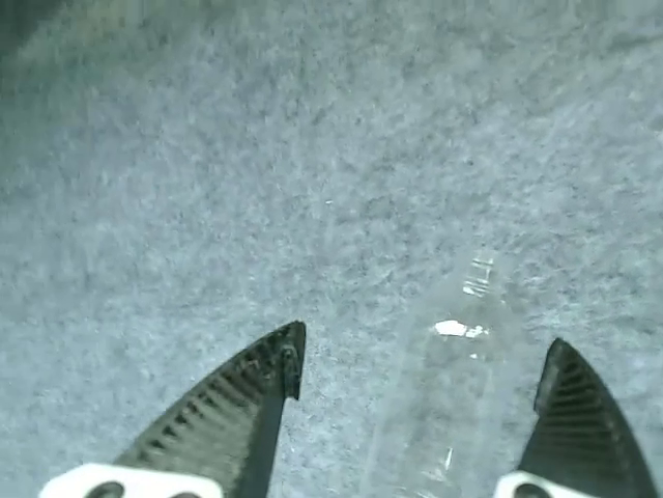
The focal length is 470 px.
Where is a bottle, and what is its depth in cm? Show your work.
Pixel: (440, 412)
Endpoints: (395, 368), (498, 385)
Span in pixels = √((498 − 395)² + (385 − 368)²) = 104 px
Real span ≈ 4.1 cm
Distance = focal length × real span / span in pixels = 470 × 4.1 / 104 = 18.5 cm
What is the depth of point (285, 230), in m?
0.216
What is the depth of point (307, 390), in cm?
21.8
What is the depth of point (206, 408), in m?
0.092
